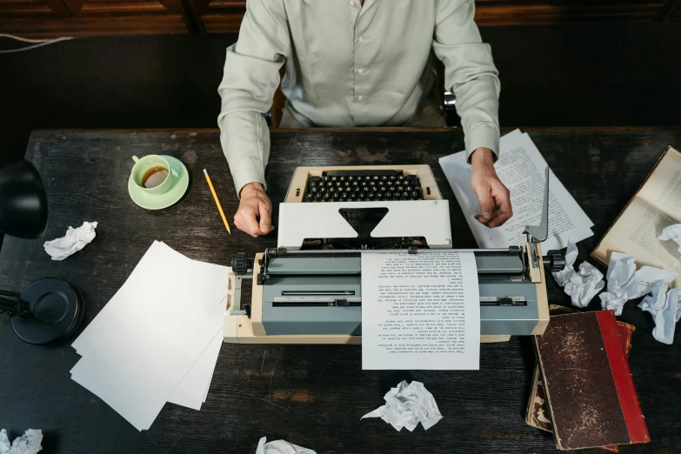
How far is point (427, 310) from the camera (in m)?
0.979
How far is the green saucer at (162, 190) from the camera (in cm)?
141.4
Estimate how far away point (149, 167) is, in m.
1.371
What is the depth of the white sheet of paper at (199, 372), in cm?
120.1
